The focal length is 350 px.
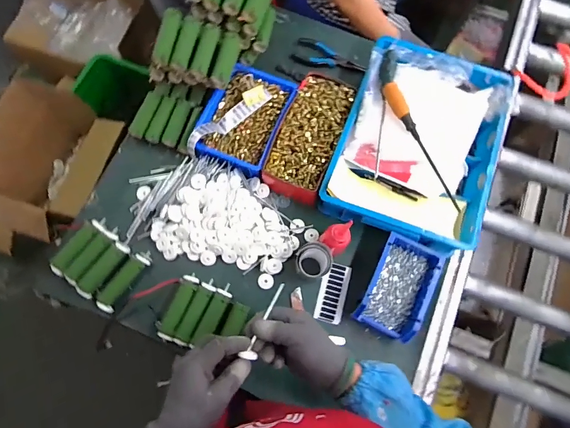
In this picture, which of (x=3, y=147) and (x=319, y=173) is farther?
(x=3, y=147)

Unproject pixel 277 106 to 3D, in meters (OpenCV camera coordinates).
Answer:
(-0.014, -0.212, 0.693)

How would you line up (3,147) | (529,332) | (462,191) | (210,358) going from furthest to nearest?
(3,147) → (529,332) → (462,191) → (210,358)

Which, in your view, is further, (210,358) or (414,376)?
(414,376)

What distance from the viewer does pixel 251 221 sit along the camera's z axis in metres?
0.65

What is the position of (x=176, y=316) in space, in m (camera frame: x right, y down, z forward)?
(-0.184, 0.173, 0.591)

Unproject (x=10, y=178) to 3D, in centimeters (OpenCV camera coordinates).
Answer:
(-81.7, -10.6, 104.3)

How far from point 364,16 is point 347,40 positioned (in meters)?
0.20

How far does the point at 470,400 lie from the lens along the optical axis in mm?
964

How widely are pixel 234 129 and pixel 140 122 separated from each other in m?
0.19

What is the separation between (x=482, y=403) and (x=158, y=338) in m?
0.86

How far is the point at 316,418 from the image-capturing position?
1.125 ft

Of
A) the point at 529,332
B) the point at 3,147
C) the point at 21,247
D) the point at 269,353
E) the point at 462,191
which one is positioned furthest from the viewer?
the point at 21,247

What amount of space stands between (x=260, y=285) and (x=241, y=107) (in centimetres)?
34.0

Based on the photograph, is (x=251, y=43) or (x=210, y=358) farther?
(x=251, y=43)

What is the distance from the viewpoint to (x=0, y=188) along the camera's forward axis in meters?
1.02

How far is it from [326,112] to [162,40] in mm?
318

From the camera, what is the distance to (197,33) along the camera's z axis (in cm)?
62.3

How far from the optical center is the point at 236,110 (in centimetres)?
67.8

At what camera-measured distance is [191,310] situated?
1.951 feet

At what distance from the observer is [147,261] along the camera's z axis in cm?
62.8

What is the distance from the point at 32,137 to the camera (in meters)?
1.08

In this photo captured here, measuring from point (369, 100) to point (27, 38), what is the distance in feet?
4.89
